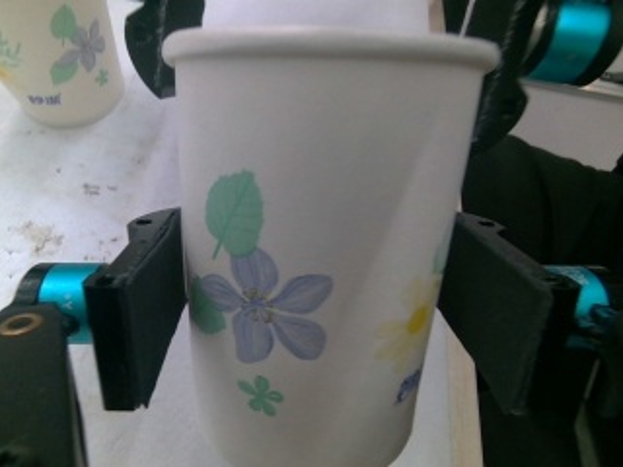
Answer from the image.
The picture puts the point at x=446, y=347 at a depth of 17.4 cm.
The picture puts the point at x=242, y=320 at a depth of 7.1 cm.
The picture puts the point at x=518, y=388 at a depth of 7.0 cm.
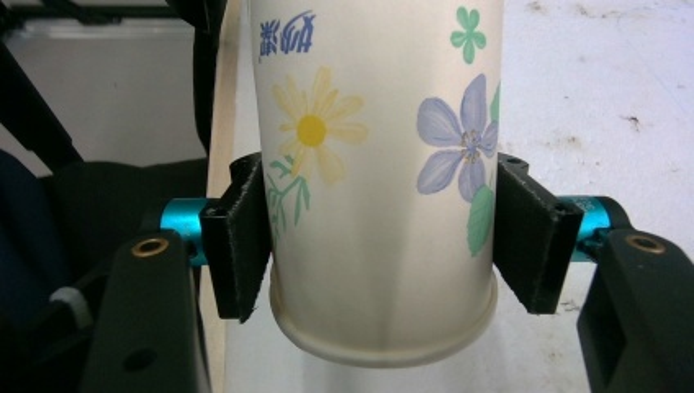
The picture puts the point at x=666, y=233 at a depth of 19.1 cm.
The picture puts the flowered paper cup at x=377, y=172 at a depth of 7.5 cm.
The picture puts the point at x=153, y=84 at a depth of 110.7 cm.
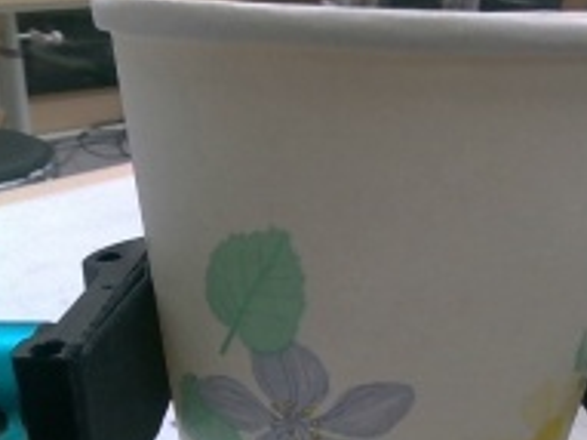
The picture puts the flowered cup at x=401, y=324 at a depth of 6.4 cm.
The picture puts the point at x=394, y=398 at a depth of 6.8 cm.
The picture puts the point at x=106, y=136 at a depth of 263.7 cm.
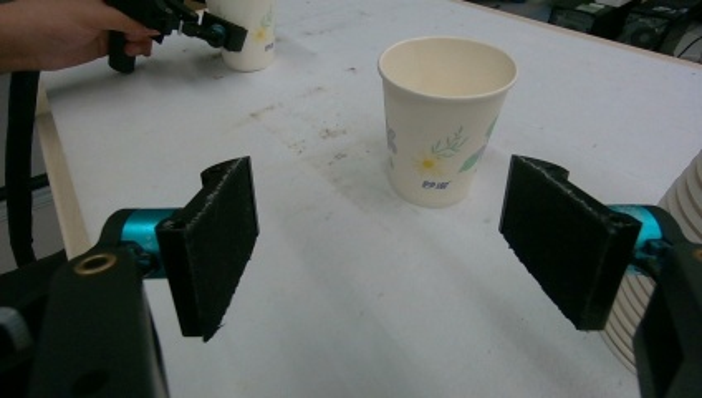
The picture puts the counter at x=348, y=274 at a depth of 19.0 cm.
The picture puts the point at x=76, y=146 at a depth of 28.6 cm.
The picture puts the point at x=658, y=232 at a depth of 7.7 cm.
